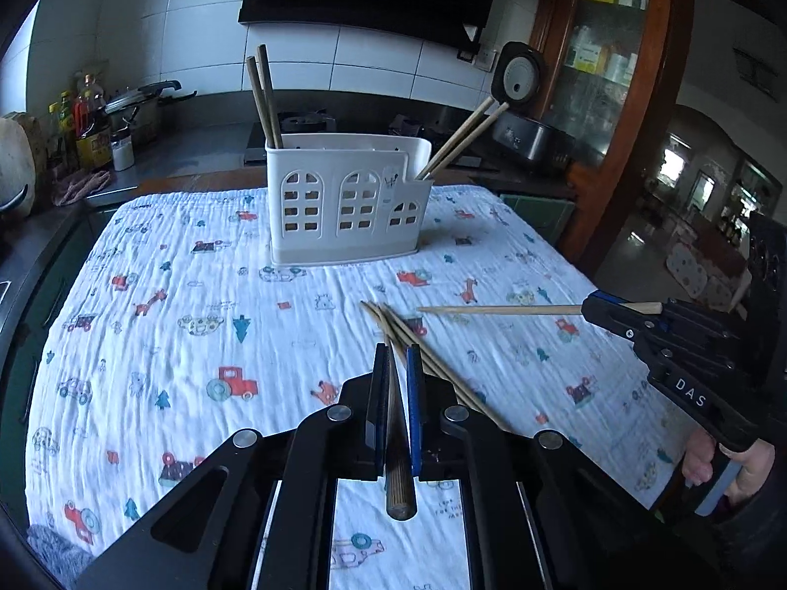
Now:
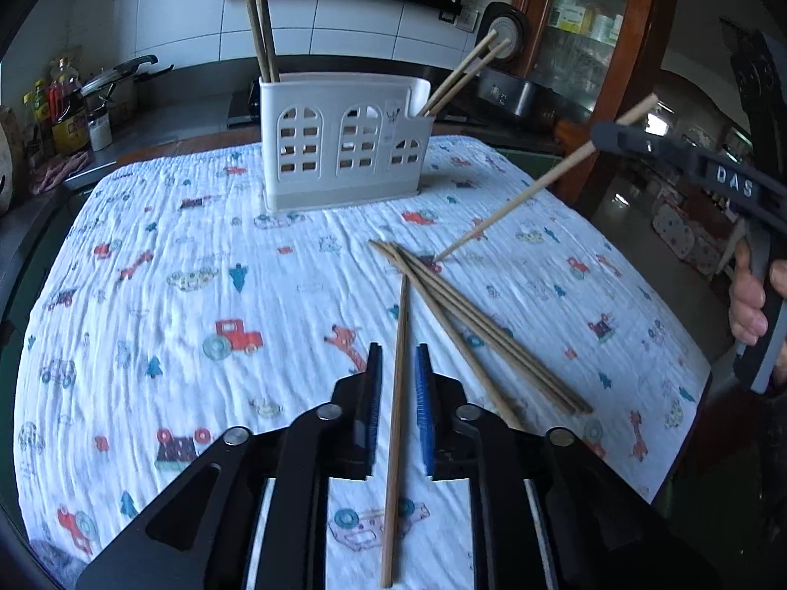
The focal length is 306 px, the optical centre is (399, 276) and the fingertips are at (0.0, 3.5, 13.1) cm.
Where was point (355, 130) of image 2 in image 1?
[354, 195]
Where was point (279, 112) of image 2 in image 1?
[283, 176]
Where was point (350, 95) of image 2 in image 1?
[350, 162]
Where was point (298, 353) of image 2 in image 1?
[287, 402]
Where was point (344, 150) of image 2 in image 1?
[344, 213]
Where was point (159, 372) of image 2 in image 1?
[167, 404]
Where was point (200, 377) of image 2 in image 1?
[202, 413]
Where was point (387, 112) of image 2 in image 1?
[385, 178]
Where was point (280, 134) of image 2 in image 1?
[284, 196]
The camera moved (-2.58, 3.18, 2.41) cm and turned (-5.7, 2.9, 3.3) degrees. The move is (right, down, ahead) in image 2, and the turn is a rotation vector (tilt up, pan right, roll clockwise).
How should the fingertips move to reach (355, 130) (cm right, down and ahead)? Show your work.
In image 1: (354, 195)
Lens distortion: too large to triangulate
Depth ≈ 28.4 cm
Right of the camera ≈ -4.5 cm
Down from the camera ≈ -14.9 cm
Offset = (right, down, depth) − fingertips = (-4.5, -14.9, 28.4) − (0.0, 3.5, 13.1) = (-4.5, -18.4, 15.3) cm
Would the fingertips close on that exact spot? no
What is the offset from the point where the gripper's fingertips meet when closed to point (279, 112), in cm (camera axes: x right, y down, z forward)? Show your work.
In image 1: (283, 176)
Lens distortion: too large to triangulate
Depth ≈ 23.7 cm
Right of the camera ≈ -11.0 cm
Down from the camera ≈ -15.2 cm
Offset = (right, down, depth) − fingertips = (-11.0, -15.2, 23.7) − (0.0, 3.5, 13.1) = (-11.0, -18.7, 10.6) cm
Would the fingertips close on that exact spot? no
